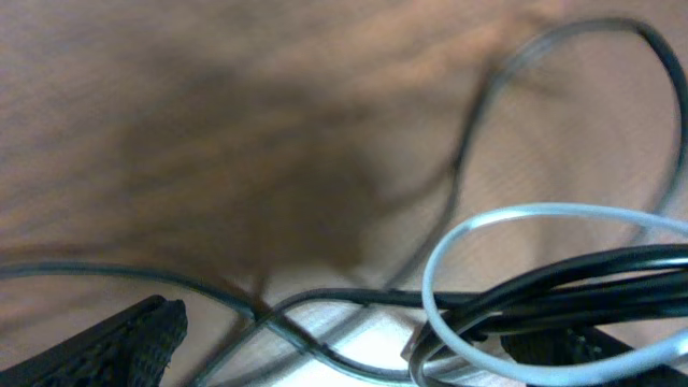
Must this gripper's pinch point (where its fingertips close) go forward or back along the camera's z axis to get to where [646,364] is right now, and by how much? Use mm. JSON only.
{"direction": "back", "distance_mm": 34}

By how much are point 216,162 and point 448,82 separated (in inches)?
4.46

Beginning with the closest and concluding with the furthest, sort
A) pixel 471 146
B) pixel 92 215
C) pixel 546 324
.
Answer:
pixel 546 324
pixel 92 215
pixel 471 146

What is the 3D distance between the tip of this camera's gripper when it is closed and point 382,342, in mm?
65

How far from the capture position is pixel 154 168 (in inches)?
5.64

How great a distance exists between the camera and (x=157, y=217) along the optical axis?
0.142m

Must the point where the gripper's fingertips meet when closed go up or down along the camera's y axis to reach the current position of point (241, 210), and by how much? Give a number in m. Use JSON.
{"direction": "up", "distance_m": 0.027}

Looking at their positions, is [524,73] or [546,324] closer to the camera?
[546,324]

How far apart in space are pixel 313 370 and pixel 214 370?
40mm

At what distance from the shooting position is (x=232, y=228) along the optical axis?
146 mm

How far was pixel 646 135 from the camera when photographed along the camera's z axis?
18.2 cm

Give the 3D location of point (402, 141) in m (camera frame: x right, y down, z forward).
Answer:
(0.026, -0.024, 0.161)

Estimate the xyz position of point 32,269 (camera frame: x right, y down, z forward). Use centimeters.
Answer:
(-12.1, 2.9, 13.3)

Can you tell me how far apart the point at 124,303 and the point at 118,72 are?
0.095 meters

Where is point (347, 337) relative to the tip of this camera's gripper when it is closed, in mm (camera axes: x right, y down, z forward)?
(2, 27, 53)

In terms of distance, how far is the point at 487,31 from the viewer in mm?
173

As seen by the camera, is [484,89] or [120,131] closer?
[120,131]

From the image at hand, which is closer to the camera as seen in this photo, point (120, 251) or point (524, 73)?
point (120, 251)

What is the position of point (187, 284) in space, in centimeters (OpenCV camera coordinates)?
(-6.4, 3.7, 14.1)

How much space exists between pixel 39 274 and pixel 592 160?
0.825 ft

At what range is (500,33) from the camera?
0.174m

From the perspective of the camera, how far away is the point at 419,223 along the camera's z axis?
158 mm

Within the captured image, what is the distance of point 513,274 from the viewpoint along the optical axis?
16.3cm

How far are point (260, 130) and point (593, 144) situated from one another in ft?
0.542

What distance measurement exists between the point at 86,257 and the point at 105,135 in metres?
0.049

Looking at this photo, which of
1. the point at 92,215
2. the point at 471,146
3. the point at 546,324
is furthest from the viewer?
the point at 471,146

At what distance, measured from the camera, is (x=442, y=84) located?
0.547 feet
